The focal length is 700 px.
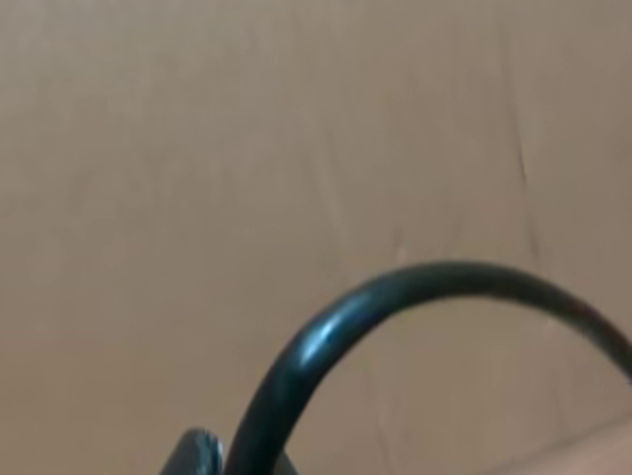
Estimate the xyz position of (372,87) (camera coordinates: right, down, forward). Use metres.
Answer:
(0.034, -0.095, 0.448)

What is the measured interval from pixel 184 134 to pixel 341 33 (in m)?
0.115

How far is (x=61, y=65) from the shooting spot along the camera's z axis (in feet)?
1.289

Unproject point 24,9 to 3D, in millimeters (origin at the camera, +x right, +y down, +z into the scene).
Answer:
(-165, -129, 377)

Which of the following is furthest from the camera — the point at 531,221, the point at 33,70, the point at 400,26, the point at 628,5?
the point at 531,221

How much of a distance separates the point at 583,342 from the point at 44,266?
1.340ft

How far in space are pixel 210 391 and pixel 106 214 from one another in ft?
0.494

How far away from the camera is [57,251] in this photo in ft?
1.414

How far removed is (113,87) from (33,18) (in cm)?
5.9

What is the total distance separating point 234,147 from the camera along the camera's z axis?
17.24 inches

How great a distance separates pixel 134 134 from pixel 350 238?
161 millimetres

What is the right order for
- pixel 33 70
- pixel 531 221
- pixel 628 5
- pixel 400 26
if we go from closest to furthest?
pixel 33 70 → pixel 400 26 → pixel 628 5 → pixel 531 221

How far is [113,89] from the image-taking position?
1.330 ft

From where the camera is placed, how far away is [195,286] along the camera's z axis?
0.465 metres

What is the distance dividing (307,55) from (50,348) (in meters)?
0.253

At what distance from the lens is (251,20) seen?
16.25 inches

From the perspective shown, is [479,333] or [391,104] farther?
[479,333]

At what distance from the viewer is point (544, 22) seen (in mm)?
464

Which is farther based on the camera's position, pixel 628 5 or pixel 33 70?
pixel 628 5

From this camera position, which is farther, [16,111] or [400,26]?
[400,26]

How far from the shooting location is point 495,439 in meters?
0.584

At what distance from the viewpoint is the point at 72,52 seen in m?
0.392

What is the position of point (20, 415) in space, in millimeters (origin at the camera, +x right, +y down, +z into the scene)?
(-203, 122, 464)
